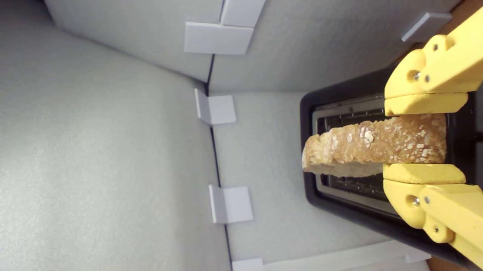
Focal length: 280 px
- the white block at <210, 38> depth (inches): 20.3
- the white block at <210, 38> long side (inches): 4.8
